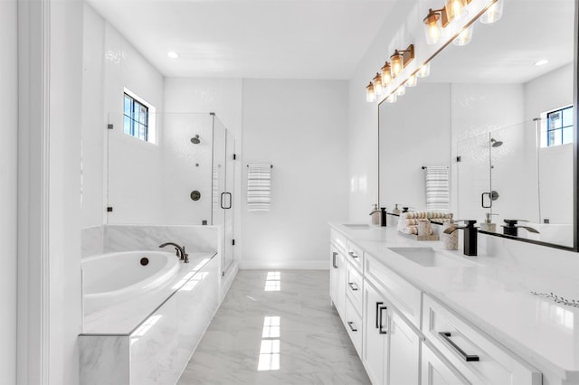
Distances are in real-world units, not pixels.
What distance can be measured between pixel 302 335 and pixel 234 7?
2.82m

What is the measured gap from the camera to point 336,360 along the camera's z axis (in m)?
2.01

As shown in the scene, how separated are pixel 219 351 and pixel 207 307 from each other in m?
0.43

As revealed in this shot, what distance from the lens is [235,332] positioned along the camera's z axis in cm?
239

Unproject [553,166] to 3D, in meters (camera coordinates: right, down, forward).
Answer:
(0.94, -0.09, 1.08)

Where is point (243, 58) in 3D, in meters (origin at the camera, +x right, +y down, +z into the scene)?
(-0.55, -1.62, 3.65)

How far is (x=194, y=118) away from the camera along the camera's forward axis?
345 centimetres

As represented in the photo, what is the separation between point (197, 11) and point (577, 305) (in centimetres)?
315

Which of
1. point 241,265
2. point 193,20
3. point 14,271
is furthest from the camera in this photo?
point 241,265

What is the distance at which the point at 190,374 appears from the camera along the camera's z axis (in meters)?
1.84

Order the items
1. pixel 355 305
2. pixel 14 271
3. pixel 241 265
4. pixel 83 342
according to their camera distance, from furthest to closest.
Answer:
pixel 241 265
pixel 355 305
pixel 83 342
pixel 14 271

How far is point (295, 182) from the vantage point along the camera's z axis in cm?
435

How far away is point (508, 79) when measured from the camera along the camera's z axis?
4.45 ft

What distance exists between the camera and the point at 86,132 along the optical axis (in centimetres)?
264

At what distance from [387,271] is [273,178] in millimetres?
3108

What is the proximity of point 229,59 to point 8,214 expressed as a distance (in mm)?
3232

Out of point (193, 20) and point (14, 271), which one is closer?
point (14, 271)

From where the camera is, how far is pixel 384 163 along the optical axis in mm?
2850

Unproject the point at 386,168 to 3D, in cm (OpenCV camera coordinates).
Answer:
(89, -22, 278)

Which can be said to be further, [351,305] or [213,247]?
[213,247]

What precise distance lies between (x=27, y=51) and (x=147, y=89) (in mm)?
3046

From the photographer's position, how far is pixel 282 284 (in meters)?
3.63

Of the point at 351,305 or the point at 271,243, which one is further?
the point at 271,243
